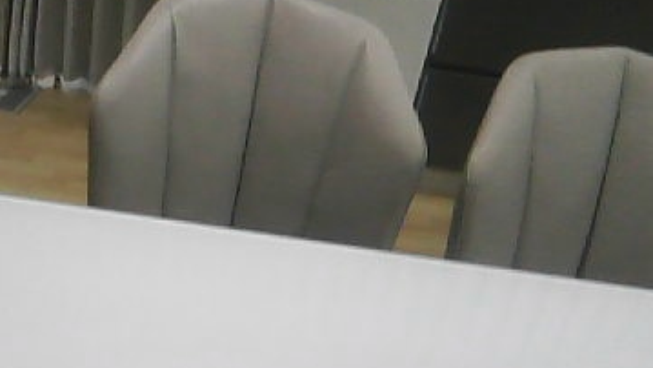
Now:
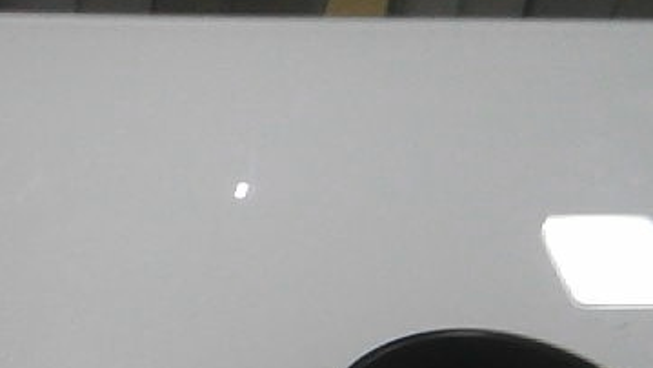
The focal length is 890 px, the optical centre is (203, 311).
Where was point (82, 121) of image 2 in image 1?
[171, 293]
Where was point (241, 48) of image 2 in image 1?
[318, 259]
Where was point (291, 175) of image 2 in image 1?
[359, 362]
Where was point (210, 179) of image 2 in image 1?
[283, 353]
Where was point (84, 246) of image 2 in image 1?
out of view
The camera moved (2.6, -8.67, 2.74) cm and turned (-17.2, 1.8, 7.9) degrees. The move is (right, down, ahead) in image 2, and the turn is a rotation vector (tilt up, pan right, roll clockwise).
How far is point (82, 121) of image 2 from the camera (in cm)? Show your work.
Match in image 1: (171, 293)
Lens distortion: small
With the camera's turn undone = (171, 293) rotated by (17.2, -1.8, -7.9) degrees = (119, 23)
Parallax in y = 23 - 121 = -98 px
Pixels from centre = 23 - 311 = -288 px
Depth = (focal length · move down - pixels from centre · move ahead) / parallax = (890 · (-8.67) - (-288) · 2.74) / (-98) = (-7716.3 - (-789.12)) / (-98) = -6927.18 / (-98) = 70.7 cm
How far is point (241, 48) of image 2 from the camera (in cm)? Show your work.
Match in image 1: (318, 259)
Lens distortion: small
With the camera's turn undone = (318, 259) rotated by (17.2, -1.8, -7.9) degrees = (268, -36)
Parallax in y = -36 - 48 = -84 px
Pixels from centre = -36 - 311 = -347 px
Depth = (focal length · move down - pixels from centre · move ahead) / parallax = (890 · (-8.67) - (-347) · 2.74) / (-84) = (-7716.3 - (-950.78)) / (-84) = -6765.52 / (-84) = 80.5 cm
